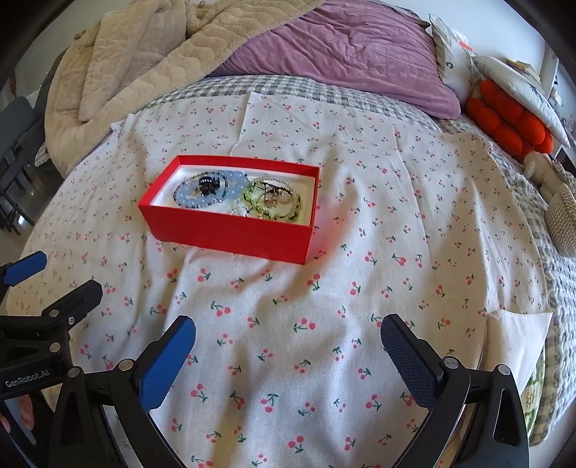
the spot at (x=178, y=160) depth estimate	0.237 meters
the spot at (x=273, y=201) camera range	0.220 meters
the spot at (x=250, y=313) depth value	0.195 meters
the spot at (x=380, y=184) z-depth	0.288 meters
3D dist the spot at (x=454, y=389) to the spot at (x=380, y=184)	0.291 meters
